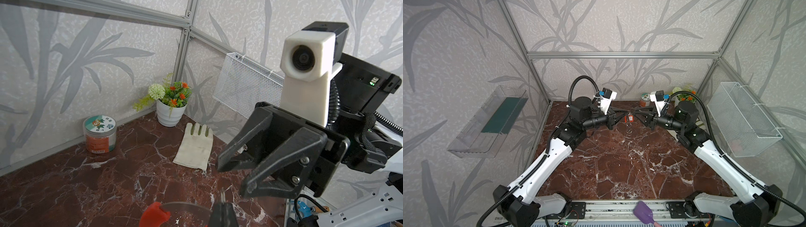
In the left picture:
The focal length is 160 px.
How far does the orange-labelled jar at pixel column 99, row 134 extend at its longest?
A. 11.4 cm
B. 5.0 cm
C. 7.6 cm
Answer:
A.
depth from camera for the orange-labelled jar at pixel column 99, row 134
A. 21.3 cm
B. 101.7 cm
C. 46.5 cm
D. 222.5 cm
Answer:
C.
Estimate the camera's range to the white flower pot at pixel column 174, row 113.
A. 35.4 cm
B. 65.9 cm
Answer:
B.
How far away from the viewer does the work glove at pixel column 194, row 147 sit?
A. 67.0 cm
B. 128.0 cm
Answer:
A.
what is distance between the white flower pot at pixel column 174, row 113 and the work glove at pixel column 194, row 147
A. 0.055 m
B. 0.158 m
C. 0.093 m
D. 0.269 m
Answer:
B.
